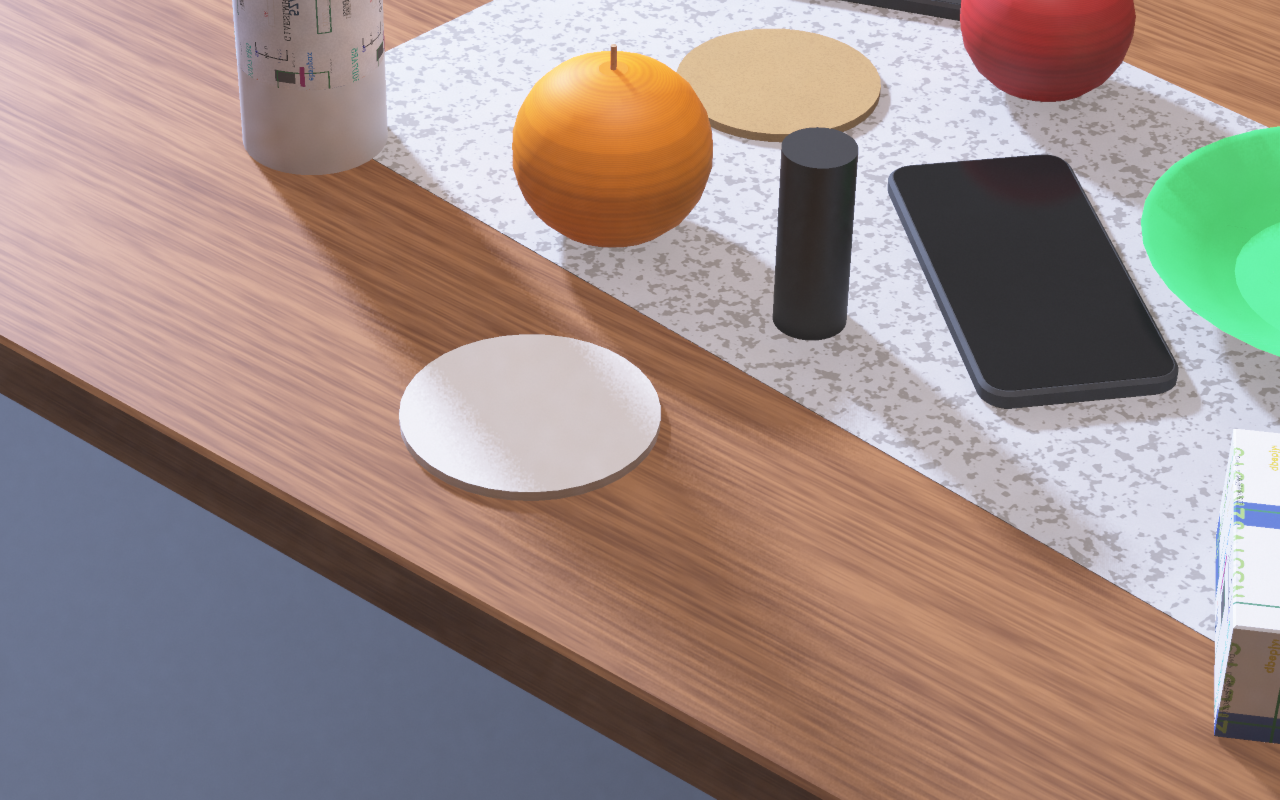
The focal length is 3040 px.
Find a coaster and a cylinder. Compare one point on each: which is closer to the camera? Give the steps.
Coaster: pixel (781, 83), depth ≈ 129.0 cm
Cylinder: pixel (814, 232), depth ≈ 111.8 cm
Compare the depths: 111.8 < 129.0
Answer: cylinder
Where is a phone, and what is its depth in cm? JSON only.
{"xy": [1030, 282], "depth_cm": 116.6}
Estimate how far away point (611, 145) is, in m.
1.146
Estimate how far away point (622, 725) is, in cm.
100.4
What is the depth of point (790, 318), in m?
1.144
